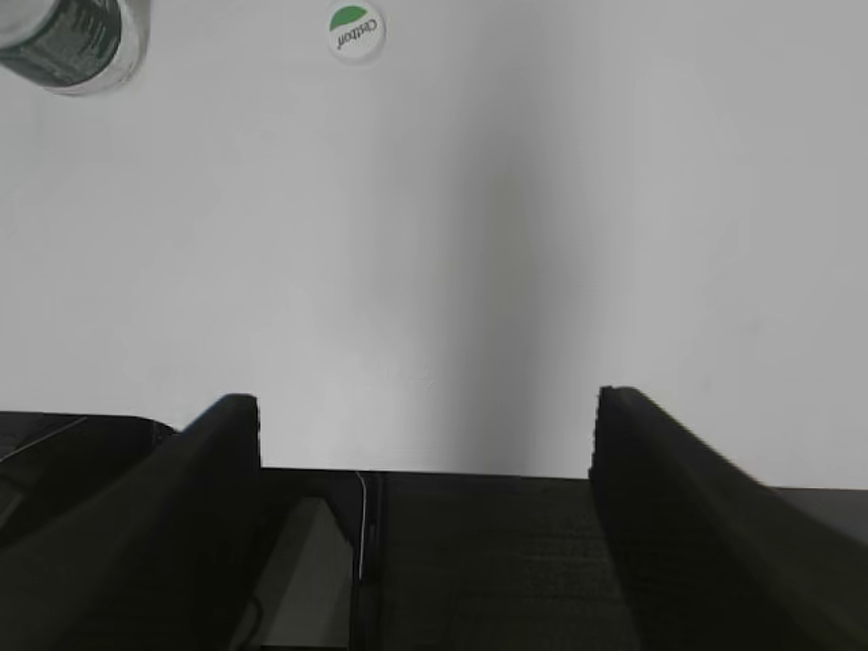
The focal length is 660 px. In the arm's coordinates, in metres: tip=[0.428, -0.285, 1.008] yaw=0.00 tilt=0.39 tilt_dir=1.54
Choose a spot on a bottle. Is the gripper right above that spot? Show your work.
Bottle: at (71, 46)
Where the gripper would land: (416, 335)
Offset right in the picture ≈ -0.142 m
Offset up in the picture ≈ 0.125 m
Picture right, in the arm's axes = (cos(yaw), sin(yaw)) = (cos(0.00), sin(0.00)) = (1.000, 0.000)
Picture up, in the arm's axes = (-sin(yaw), cos(yaw)) = (0.000, 1.000)
Move = offset right × picture right + offset up × picture up = -0.142 × (1.000, 0.000) + 0.125 × (0.000, 1.000) = (-0.142, 0.125) m
Target = tip + move = (0.428, -0.285) + (-0.142, 0.125) = (0.286, -0.160) m
Distance to move = √((-0.142)² + 0.125²) = 0.189 m
Lined up (within 0.02 m)? 0.189 ≥ 0.02, so no
